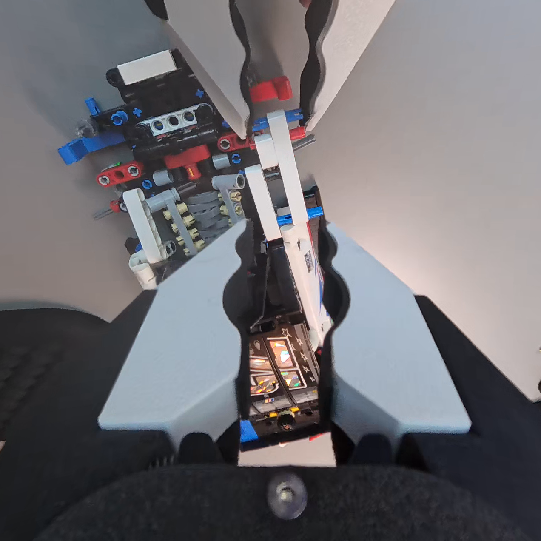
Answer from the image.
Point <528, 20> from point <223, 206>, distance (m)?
approximately 0.186 m
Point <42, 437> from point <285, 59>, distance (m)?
approximately 0.182 m
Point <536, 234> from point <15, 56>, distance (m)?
approximately 0.333 m
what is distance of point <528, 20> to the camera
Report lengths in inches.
approximately 6.4 in
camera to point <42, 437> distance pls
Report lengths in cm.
approximately 6.4 cm
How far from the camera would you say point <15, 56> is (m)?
approximately 0.169 m
